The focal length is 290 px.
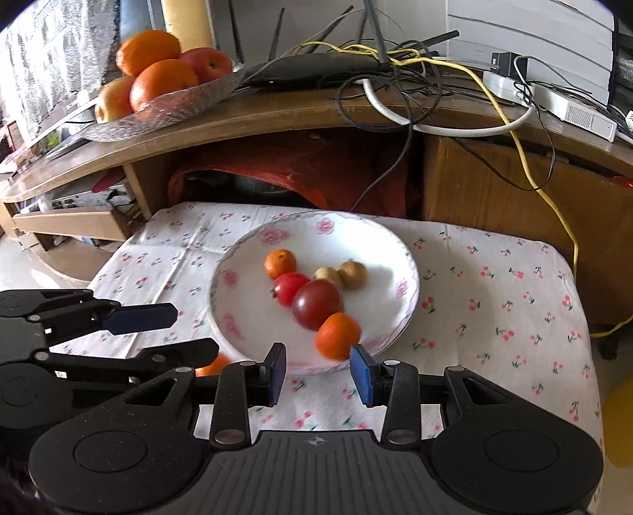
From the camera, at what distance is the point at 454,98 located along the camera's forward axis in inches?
10.12

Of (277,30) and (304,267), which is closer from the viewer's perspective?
(304,267)

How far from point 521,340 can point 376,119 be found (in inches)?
9.40

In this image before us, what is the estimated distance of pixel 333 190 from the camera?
14.66 inches

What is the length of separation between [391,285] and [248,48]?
1.750ft

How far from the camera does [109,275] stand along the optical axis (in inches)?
12.54

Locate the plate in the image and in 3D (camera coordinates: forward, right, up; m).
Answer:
(404, 309), at (0.223, 0.067, -0.023)

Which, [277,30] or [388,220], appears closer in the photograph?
[388,220]

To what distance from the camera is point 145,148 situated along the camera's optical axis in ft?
0.924

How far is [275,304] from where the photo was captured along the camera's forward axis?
0.266 meters

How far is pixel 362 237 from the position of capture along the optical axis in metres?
0.294

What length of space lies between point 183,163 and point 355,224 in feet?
1.015

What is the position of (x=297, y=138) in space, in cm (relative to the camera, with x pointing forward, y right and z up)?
(38.8, -3.0, 20.2)

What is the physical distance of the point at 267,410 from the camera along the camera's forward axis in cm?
20.7

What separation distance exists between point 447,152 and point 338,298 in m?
0.185

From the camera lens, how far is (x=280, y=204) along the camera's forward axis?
1.352ft

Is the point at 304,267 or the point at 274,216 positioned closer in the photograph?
the point at 304,267

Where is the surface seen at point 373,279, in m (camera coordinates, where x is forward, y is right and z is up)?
(0.270, 0.051, 0.001)
